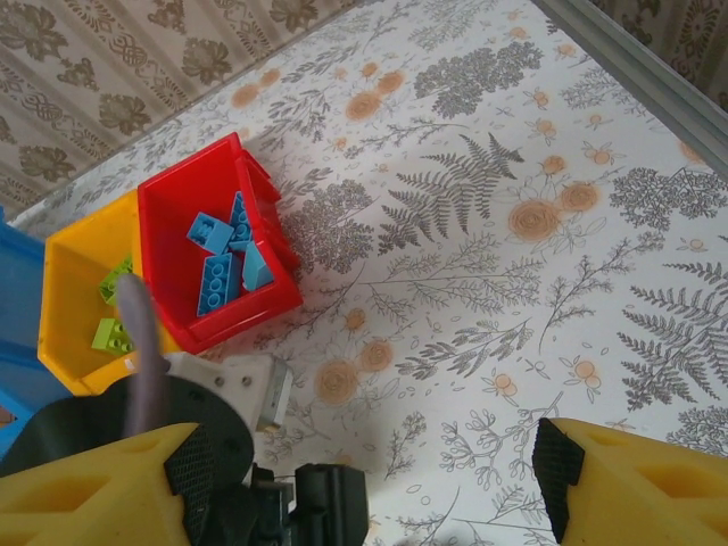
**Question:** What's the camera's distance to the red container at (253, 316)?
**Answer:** 393 mm

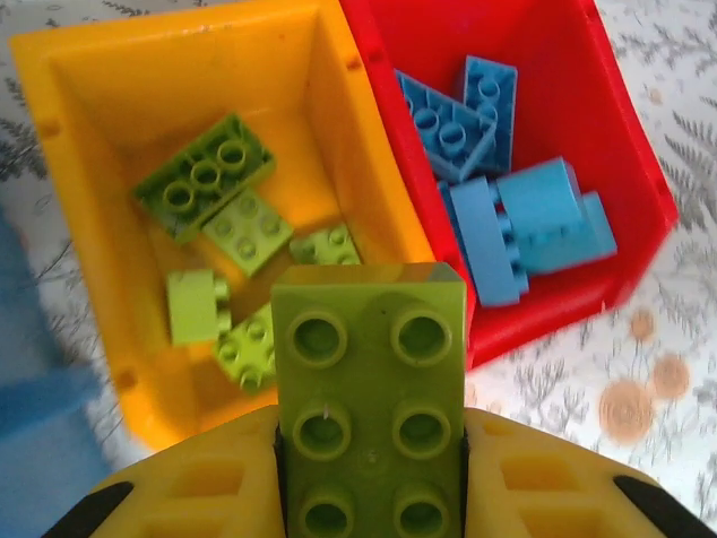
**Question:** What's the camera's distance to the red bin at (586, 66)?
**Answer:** 209 mm

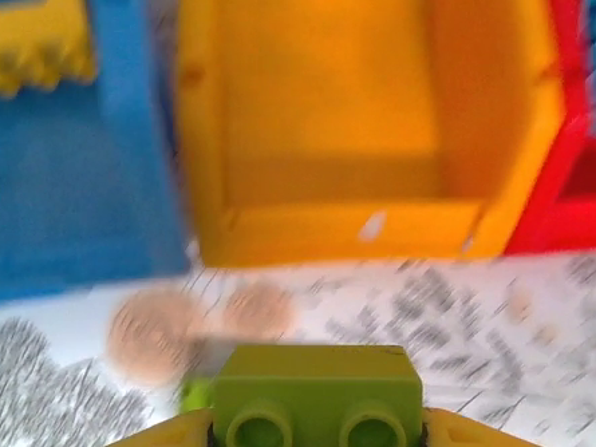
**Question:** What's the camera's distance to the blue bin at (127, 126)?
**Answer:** 123 mm

